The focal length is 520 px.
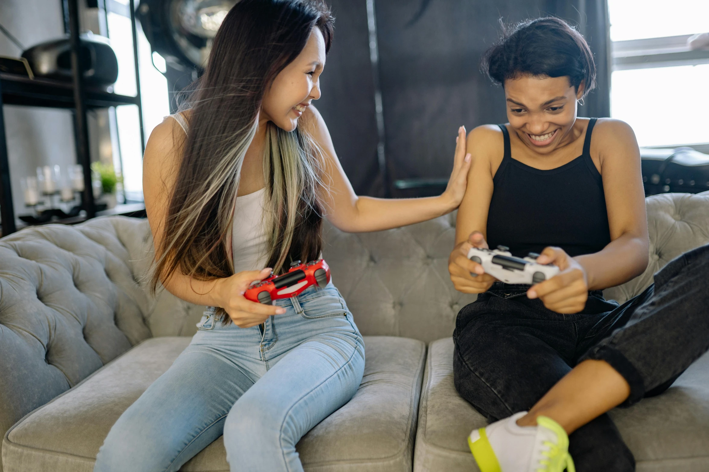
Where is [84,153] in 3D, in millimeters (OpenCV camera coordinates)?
(-1113, -339, 2125)

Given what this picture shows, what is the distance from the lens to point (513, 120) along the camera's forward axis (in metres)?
1.14

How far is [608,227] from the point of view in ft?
3.77

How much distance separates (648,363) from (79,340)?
1.26 meters

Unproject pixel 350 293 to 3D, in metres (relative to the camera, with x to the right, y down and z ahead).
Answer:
(-0.01, 0.17, 1.57)

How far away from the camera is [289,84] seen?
40.4 inches

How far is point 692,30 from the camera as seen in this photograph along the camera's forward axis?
2.12m

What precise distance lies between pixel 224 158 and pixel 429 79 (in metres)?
1.62

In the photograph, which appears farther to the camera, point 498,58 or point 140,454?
point 498,58

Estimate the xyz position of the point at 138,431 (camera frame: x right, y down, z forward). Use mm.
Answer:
(-357, 323, 853)

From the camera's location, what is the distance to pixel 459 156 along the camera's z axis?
3.84ft

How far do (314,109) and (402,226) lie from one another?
1.59 feet

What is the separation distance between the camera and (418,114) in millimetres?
2445

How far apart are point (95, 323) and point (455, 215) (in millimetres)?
1071

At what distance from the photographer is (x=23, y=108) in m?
2.60

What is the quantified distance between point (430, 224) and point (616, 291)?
54cm

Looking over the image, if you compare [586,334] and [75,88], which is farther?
[75,88]

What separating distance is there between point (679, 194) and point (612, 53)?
0.96 metres

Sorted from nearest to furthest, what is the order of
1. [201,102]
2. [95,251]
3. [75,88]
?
[201,102]
[95,251]
[75,88]

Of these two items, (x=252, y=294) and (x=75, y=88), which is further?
(x=75, y=88)

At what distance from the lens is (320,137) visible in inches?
49.8

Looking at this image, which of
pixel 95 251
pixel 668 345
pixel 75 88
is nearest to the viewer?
pixel 668 345

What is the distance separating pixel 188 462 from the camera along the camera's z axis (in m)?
0.95
